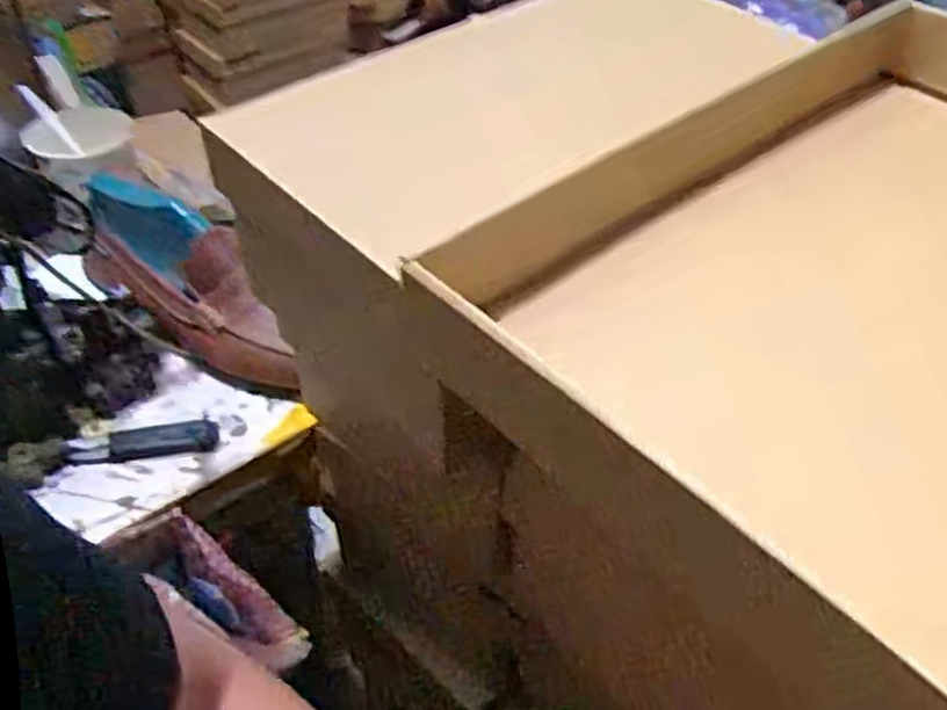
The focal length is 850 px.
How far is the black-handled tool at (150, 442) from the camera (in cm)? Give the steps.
Edge pixels: (62, 452), (220, 433)
Physical size parallel to the image plane ≈ 11.7 cm
Apparent size = √((220 - 62)² + (452 - 433)²) = 159 px
Distance from the camera = focal length × physical size / apparent size = 850 × 11.7 / 159 = 62.5 cm
